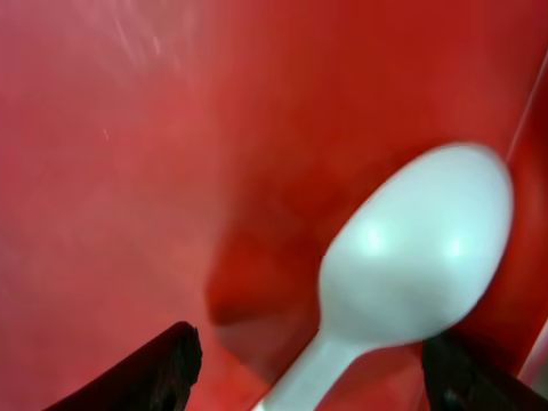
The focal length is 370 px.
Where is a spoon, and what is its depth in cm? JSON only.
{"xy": [416, 251], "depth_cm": 7.6}
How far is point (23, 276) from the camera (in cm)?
10.6
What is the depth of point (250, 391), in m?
0.11
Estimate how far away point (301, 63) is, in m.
0.07
